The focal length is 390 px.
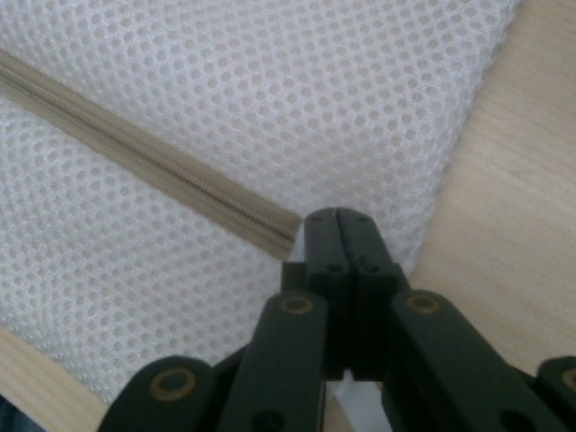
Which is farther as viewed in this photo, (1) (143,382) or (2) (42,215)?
(2) (42,215)

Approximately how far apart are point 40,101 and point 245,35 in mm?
84

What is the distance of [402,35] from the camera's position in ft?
0.41

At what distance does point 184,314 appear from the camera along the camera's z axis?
13.3cm

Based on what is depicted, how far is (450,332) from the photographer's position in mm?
61

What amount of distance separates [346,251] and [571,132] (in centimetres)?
8.5

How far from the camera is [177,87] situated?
13.5 centimetres

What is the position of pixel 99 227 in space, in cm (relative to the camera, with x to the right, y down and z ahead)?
(-6.6, 0.4, 13.9)

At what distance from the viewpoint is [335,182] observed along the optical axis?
0.12 meters

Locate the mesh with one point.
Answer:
(279, 89)

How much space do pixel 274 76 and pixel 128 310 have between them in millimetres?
95

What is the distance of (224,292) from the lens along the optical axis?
12.5 cm

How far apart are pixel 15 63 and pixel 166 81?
0.07 m

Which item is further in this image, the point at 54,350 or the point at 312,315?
the point at 54,350

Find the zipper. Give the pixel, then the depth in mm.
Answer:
[99, 135], 146 mm

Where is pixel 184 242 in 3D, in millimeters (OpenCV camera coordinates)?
(-35, 9, 134)

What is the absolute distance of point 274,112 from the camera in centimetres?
13.0

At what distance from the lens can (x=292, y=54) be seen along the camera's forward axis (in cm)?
13.2
